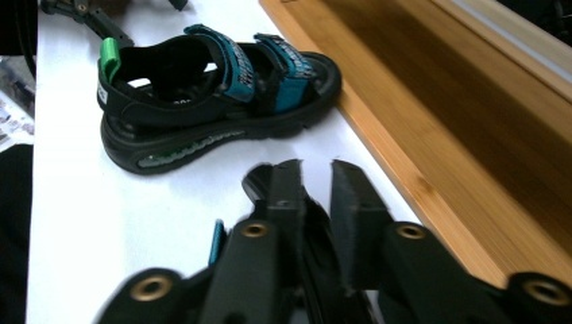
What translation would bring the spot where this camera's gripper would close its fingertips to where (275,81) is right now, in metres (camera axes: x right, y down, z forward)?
(-0.016, -0.064, 0.098)

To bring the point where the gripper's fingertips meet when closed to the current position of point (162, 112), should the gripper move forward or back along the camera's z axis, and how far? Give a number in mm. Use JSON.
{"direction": "forward", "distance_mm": 65}

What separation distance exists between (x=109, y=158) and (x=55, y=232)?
6.3 cm

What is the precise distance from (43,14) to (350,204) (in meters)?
0.437

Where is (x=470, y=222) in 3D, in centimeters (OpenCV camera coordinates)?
(12.9, 4.2, 20.3)

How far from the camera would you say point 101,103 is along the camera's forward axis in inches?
6.77

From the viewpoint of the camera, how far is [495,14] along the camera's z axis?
0.372 m

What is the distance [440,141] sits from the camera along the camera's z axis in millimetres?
245

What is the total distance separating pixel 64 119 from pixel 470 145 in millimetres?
345

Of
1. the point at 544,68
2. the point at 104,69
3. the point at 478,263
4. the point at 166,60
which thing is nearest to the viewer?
the point at 104,69

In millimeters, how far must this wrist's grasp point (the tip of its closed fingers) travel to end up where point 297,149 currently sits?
129

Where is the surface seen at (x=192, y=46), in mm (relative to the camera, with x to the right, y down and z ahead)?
(-66, -82, 207)

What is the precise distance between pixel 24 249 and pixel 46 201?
0.389 feet

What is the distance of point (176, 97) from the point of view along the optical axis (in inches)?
8.90

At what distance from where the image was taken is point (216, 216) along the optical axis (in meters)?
0.204

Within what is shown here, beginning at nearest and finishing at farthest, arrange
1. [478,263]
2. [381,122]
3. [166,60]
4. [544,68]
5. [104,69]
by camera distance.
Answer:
[104,69], [478,263], [166,60], [381,122], [544,68]

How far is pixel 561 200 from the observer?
0.712 ft

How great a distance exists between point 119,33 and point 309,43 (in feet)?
0.615

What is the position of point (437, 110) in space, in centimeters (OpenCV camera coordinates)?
(13.9, -4.7, 26.6)

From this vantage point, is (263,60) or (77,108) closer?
(263,60)

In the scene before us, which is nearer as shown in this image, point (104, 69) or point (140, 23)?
point (104, 69)

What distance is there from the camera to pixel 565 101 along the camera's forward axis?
279 mm

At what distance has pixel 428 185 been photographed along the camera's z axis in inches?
8.43

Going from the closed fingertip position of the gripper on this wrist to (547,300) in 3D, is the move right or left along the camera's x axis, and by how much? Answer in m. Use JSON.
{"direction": "right", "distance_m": 0.039}

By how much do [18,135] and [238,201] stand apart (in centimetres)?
110.4

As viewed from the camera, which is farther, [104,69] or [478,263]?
[478,263]

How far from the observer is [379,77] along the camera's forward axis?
11.40 inches
